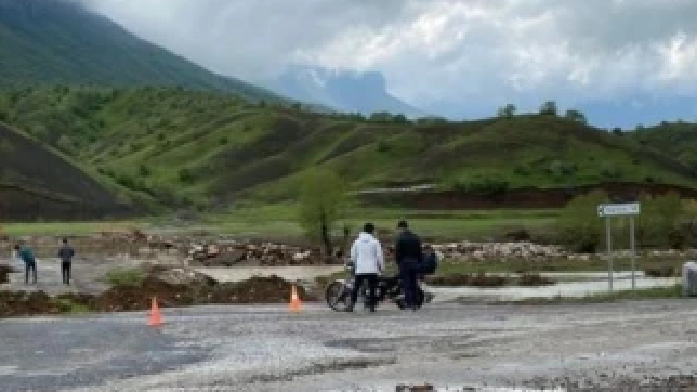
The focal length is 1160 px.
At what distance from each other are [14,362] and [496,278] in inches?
1023

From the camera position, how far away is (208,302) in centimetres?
3270

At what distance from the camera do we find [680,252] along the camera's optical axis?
2348 inches

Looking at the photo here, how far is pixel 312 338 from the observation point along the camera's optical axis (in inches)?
725

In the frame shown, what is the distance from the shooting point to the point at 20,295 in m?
32.3

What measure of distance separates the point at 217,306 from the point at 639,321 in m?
13.4

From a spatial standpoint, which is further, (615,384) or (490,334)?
(490,334)

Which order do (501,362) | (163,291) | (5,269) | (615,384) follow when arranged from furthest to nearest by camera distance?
(5,269), (163,291), (501,362), (615,384)

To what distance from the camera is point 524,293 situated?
1248 inches

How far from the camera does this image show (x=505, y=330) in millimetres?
18784

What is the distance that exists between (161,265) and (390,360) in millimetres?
36726

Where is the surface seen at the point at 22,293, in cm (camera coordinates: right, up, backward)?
(-922, -277, -3291)

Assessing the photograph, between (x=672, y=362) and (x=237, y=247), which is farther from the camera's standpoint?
(x=237, y=247)

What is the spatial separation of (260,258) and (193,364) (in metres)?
46.0

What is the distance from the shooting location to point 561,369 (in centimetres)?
1325

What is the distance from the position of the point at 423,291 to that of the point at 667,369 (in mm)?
12594

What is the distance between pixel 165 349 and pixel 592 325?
6.92 metres

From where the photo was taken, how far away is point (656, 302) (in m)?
24.9

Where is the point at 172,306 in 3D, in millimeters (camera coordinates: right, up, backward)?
(-4738, -2978, -31133)

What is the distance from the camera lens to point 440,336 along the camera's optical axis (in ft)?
59.2

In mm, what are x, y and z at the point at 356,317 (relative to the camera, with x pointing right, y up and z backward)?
(152, -2414, -22934)

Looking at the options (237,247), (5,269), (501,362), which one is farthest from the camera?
(237,247)
